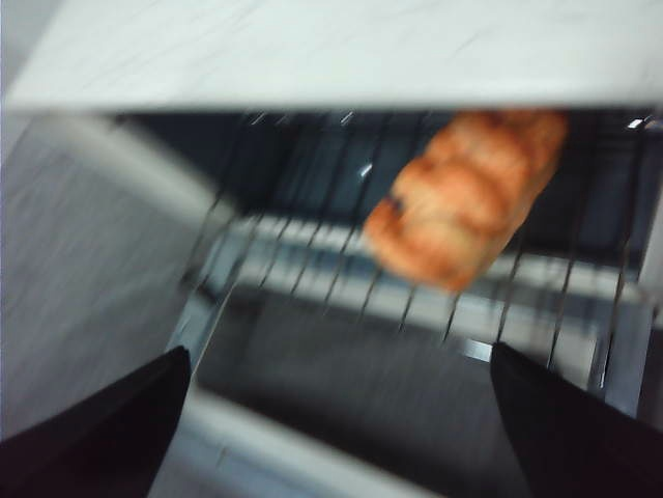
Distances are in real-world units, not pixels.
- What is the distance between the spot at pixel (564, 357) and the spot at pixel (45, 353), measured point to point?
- roughly 18.2 in
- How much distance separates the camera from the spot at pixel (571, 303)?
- roughly 10.0 in
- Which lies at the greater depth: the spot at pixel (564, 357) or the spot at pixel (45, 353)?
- the spot at pixel (45, 353)
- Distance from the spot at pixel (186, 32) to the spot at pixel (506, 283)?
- roughly 8.0 in
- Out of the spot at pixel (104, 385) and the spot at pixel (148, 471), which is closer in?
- the spot at pixel (148, 471)
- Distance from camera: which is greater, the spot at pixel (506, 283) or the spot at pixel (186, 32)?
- the spot at pixel (506, 283)
